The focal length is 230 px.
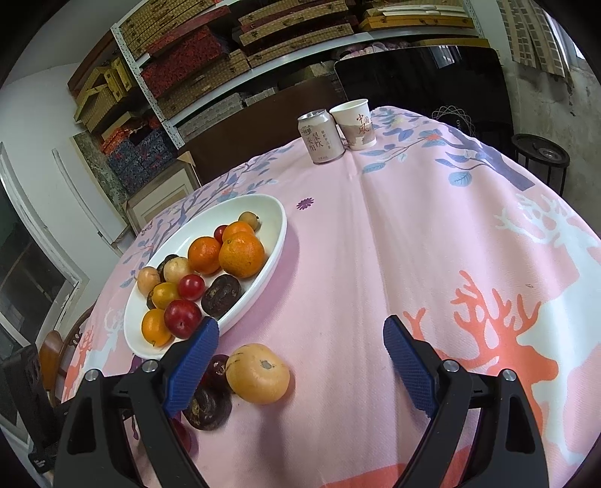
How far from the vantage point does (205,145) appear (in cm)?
104.9

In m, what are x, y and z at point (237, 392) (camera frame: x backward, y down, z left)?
(-0.125, 0.087, 0.041)

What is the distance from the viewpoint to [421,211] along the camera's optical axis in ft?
0.64

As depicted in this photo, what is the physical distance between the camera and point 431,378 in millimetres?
64

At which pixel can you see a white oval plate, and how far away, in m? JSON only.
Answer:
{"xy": [271, 218], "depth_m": 0.272}

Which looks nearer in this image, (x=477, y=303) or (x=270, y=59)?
(x=477, y=303)

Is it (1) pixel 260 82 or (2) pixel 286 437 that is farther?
(1) pixel 260 82

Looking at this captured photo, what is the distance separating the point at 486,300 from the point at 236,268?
0.21m

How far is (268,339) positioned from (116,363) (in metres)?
0.27

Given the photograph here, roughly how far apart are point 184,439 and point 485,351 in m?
0.22

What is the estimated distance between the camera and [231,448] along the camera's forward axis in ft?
0.39

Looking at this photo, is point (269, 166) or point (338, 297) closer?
point (338, 297)

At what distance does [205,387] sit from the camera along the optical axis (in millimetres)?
143

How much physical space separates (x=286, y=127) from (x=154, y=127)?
880 millimetres

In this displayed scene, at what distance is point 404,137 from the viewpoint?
1.066 feet

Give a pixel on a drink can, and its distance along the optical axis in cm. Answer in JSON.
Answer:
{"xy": [320, 137], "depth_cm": 35.4}

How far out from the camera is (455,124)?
0.82 metres

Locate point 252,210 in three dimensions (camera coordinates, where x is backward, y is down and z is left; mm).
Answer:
(-310, -63, 68)

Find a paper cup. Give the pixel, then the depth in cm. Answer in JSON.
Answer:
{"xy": [355, 124], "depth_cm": 34.0}

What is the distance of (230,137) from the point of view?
3.379 feet
